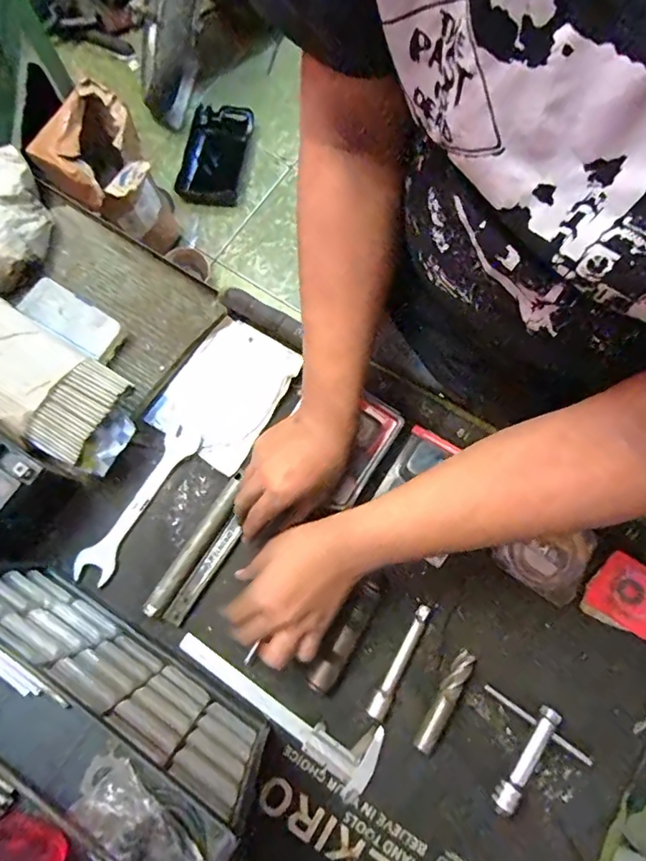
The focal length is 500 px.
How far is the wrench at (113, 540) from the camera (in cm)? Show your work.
Edge pixels: (181, 425), (75, 581)
Actual span across the view ≈ 21.6 cm
Apparent span = sqrt((181 - 75)^2 + (581 - 425)^2) = 189 px
Distance = focal length * actual span / apparent span = 500 * 21.6 / 189 = 57.1 cm
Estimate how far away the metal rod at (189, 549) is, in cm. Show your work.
Edge pixels: (239, 482), (148, 616)
Actual span across the view ≈ 17.9 cm
Apparent span = sqrt((239 - 148)^2 + (616 - 482)^2) = 162 px
Distance = focal length * actual span / apparent span = 500 * 17.9 / 162 = 55.2 cm
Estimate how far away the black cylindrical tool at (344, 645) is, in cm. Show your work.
Edge pixels: (375, 581), (314, 692)
Actual span across the view ≈ 13.3 cm
Apparent span = sqrt((375 - 314)^2 + (692 - 581)^2) = 127 px
Distance = focal length * actual span / apparent span = 500 * 13.3 / 127 = 52.4 cm
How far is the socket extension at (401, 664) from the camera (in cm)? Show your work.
Edge pixels: (428, 607), (372, 719)
Actual span across the view ≈ 13.1 cm
Apparent span = sqrt((428 - 372)^2 + (719 - 607)^2) = 125 px
Distance = focal length * actual span / apparent span = 500 * 13.1 / 125 = 52.4 cm
